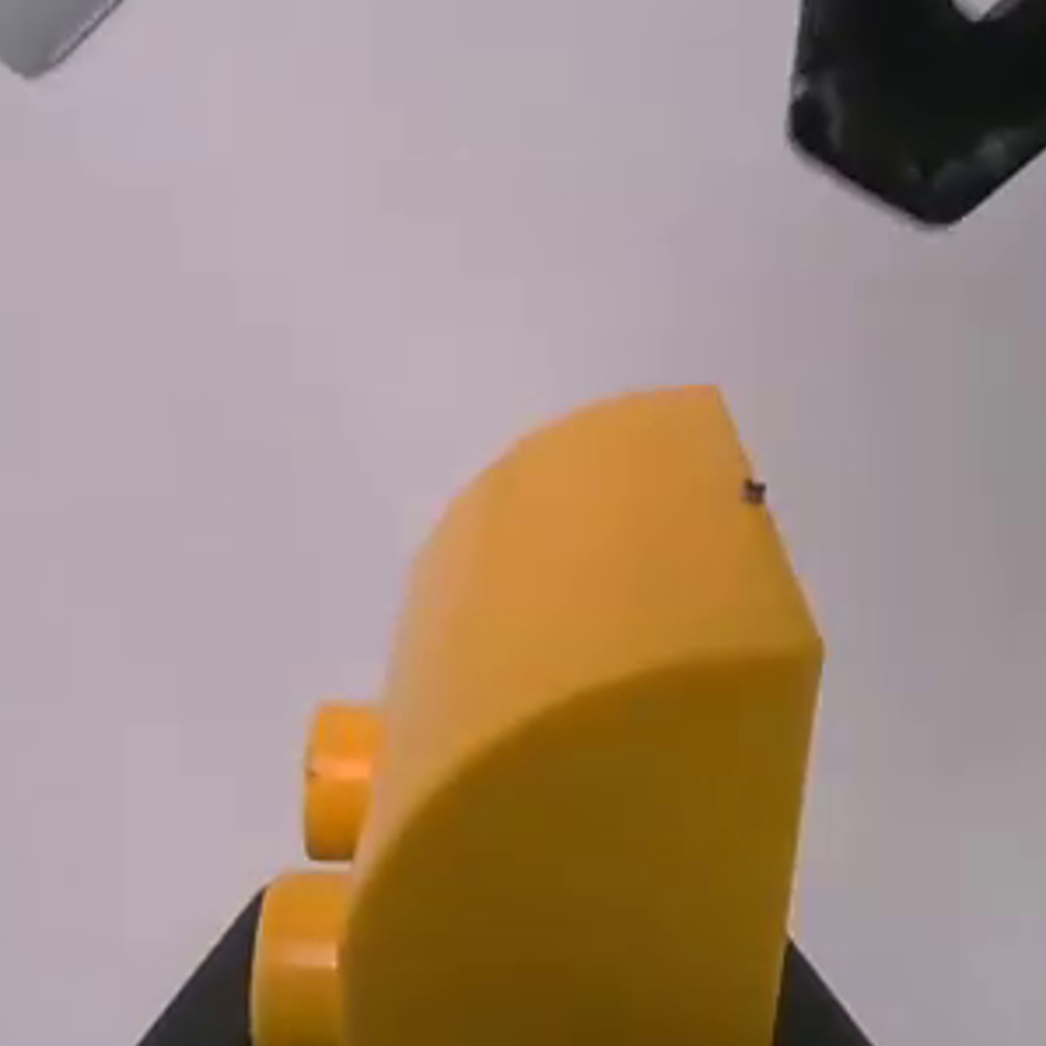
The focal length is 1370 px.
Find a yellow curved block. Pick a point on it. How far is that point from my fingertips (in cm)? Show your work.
Where the fingertips would meet: at (495, 949), depth ≈ 9.5 cm
Yellow curved block: at (564, 939), depth ≈ 6.7 cm
Ahead = object depth − fingertip depth = 6.7 − 9.5 = -2.8 cm
Right of the fingertips ≈ 0.3 cm
Down from the fingertips ≈ -1.1 cm
Straight-line distance = √(ahead² + right² + down²) = √((-2.8)² + 0.3² + (-1.1)²) = 3.0 cm
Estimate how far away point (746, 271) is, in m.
0.27
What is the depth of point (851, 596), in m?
0.23
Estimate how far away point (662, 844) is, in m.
0.07
